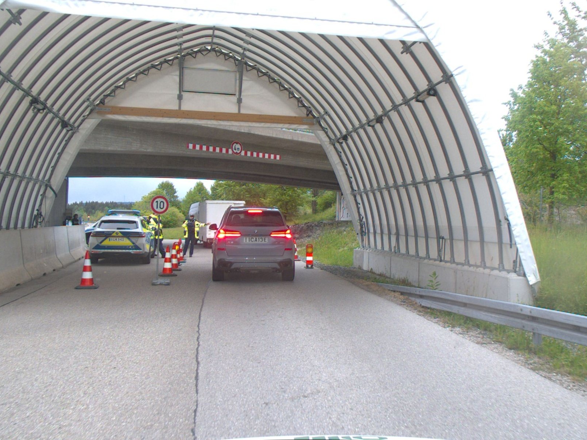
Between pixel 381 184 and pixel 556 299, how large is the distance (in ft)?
26.0

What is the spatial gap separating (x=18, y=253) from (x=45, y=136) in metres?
3.62

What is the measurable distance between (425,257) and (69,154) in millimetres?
11341

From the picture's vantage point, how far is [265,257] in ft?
44.0

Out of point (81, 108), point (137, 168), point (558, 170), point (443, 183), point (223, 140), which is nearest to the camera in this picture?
point (443, 183)

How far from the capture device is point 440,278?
43.1ft

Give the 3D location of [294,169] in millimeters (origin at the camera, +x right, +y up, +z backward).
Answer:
(108, 3403, -41765)

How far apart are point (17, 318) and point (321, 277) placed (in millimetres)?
8018

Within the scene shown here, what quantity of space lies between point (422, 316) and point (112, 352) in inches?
192

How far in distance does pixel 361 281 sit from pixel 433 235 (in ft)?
7.00

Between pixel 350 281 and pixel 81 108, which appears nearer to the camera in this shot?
pixel 350 281

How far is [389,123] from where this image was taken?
14714 mm

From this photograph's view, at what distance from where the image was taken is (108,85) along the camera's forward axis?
1795 cm

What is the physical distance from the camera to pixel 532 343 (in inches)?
284

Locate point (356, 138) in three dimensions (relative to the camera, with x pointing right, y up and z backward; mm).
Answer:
(1899, 2332, -17776)

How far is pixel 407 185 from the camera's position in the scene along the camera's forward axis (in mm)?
15083

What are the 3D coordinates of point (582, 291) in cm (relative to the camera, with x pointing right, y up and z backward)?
(459, -108, -929)

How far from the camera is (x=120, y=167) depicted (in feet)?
114

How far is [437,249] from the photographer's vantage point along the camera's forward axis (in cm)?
1453

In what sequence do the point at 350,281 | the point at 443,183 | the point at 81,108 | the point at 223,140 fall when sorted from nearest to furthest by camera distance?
the point at 443,183
the point at 350,281
the point at 81,108
the point at 223,140

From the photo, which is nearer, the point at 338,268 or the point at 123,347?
the point at 123,347

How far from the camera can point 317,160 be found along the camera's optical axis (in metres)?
36.3

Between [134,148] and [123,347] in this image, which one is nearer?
[123,347]
